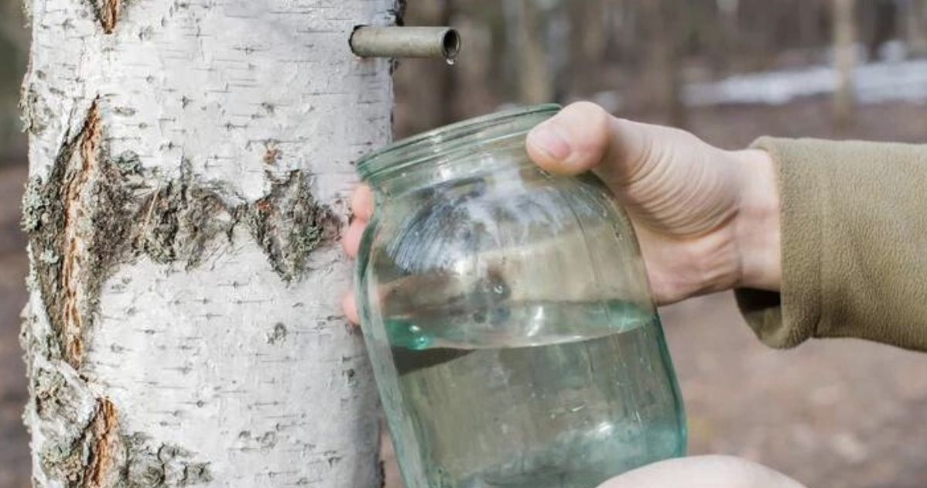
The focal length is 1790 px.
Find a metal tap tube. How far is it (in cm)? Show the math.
Location: (406, 42)
Opposite edges: (350, 41), (460, 42)
Span in pixels = √((460 − 350)² + (42 − 41)²) = 110 px
Actual span ≈ 4.8 cm
Depth = focal length × actual span ÷ span in pixels = 1790 × 4.8 ÷ 110 = 78.1 cm
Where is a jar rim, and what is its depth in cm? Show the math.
Location: (449, 139)
Opposite edges: (357, 168), (559, 106)
Span in pixels = √((559 − 357)² + (168 − 106)²) = 211 px
Actual span ≈ 9.2 cm
Depth = focal length × actual span ÷ span in pixels = 1790 × 9.2 ÷ 211 = 78.0 cm
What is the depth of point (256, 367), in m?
0.80
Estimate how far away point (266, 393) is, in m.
0.80
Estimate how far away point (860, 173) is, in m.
1.01
